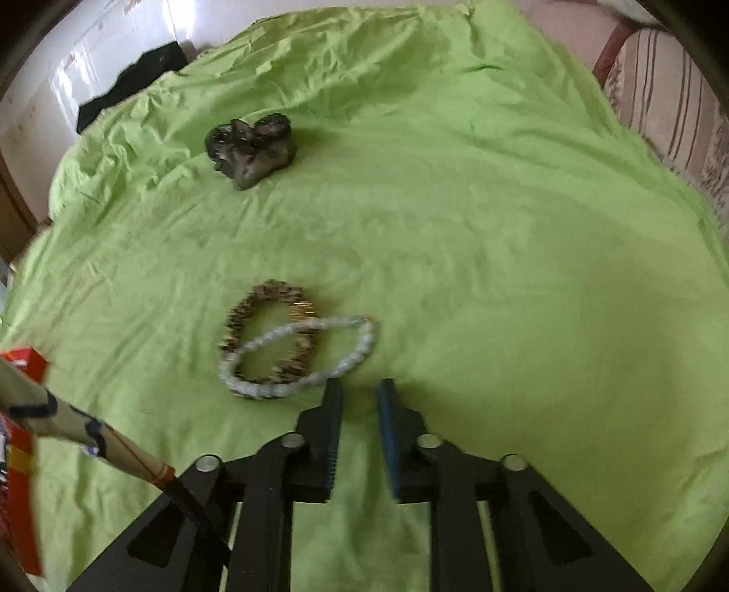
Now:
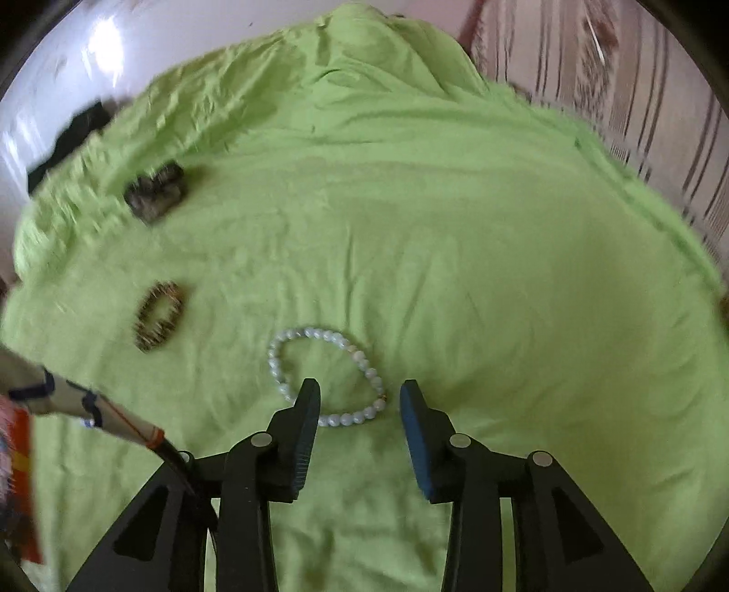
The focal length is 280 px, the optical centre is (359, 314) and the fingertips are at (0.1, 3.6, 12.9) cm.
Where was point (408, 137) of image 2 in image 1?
[584, 175]
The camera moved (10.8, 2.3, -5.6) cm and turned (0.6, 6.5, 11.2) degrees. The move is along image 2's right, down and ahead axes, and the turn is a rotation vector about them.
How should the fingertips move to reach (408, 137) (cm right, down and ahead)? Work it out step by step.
Same point in image 1: (584, 175)
Lens distortion: too large to triangulate
Depth by eye ≈ 25.2 cm
Right of the camera ≈ 5.1 cm
Down from the camera ≈ -18.8 cm
Offset = (right, down, depth) − fingertips = (5.1, -18.8, 25.2) − (0.1, 3.6, 12.9) = (5.0, -22.4, 12.3) cm
Would the fingertips close on that exact spot? no
